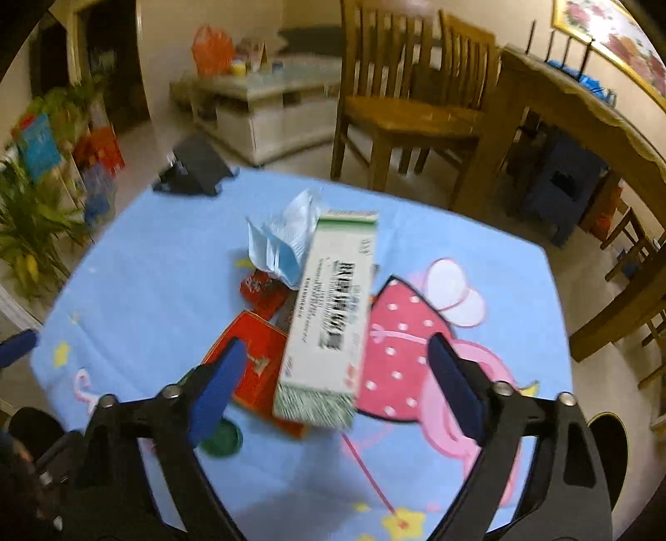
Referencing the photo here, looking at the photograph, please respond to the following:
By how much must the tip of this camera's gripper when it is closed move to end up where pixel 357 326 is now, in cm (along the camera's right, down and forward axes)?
(1.1, -0.2, 2.1)

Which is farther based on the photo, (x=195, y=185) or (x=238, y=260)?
(x=195, y=185)

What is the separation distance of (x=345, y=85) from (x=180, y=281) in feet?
2.972

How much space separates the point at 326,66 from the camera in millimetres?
1447

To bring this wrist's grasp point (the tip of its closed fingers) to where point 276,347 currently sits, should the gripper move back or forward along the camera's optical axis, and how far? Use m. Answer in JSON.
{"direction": "forward", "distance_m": 0.049}

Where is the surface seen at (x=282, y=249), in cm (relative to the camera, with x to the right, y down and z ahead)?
(-3.9, -1.3, 18.0)

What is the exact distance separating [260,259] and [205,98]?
80.33 inches

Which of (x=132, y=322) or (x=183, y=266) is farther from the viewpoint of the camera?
(x=183, y=266)

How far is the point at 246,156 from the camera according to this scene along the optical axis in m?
1.192

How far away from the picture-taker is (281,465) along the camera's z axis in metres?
0.135

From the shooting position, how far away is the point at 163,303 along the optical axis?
0.208m

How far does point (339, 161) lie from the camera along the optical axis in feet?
3.473

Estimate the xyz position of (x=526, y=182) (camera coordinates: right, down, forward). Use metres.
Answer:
(0.982, -0.444, 0.999)

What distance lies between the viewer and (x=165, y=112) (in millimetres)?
2052

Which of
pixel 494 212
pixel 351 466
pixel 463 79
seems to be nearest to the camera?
pixel 351 466

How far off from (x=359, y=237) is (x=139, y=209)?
0.341 meters

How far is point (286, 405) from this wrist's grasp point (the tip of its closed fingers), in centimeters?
5.2

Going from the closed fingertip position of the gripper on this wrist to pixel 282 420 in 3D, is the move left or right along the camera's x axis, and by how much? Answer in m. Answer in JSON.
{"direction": "left", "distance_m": 0.038}

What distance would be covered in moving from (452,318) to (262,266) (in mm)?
173

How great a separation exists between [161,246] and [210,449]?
0.756 ft

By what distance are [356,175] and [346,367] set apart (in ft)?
3.782

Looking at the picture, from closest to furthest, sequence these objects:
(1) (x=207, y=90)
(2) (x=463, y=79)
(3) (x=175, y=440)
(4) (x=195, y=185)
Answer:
1. (3) (x=175, y=440)
2. (4) (x=195, y=185)
3. (2) (x=463, y=79)
4. (1) (x=207, y=90)

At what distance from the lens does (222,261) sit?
0.246m

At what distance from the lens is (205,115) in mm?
1394

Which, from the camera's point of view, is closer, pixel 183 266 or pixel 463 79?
pixel 183 266

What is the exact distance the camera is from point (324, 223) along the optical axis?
192 millimetres

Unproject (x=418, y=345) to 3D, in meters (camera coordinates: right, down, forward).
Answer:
(0.068, 0.065, 0.199)
